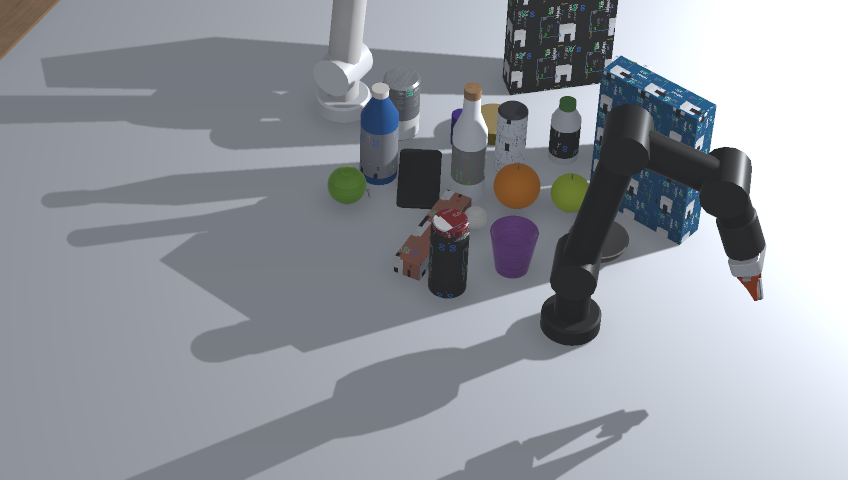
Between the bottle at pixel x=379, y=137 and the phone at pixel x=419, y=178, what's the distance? 0.12 m
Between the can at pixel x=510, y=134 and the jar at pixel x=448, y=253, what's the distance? 0.34 m
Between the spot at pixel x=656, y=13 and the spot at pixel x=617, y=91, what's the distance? 0.63 m
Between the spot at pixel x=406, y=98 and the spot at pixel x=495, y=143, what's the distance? 0.19 m
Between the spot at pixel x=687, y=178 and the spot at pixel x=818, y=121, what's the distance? 0.79 m
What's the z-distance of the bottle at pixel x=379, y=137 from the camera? 3.96 m
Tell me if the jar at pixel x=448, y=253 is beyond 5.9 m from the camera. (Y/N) N
